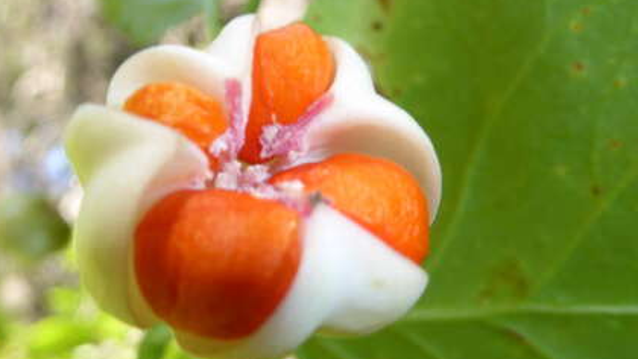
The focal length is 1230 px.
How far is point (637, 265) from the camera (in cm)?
6.2
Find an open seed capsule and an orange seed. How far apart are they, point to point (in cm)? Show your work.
Open seed capsule: at (251, 195), depth ≈ 4.8 cm
Orange seed: at (216, 260), depth ≈ 4.7 cm
Difference in the image plane ≈ 0.3 cm
Depth difference = 4.8 − 4.7 = 0.1 cm
Straight-line distance = √(difference in the image plane² + depth difference²) = √(0.3² + 0.1²) = 0.3 cm
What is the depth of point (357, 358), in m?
0.072
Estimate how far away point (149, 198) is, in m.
0.049
